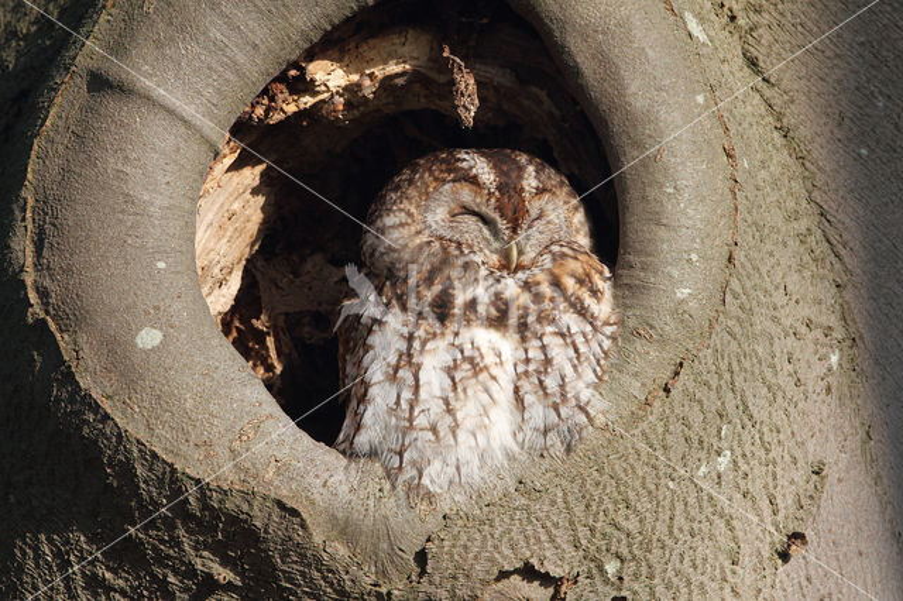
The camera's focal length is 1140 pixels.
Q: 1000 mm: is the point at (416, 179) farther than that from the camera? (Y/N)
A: N
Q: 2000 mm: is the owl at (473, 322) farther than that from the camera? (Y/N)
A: N
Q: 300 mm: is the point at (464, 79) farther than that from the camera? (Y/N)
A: Y
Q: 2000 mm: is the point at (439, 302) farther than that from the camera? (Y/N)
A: N
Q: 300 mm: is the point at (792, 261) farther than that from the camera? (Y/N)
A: Y
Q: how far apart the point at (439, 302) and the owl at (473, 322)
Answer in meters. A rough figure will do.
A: 0.03
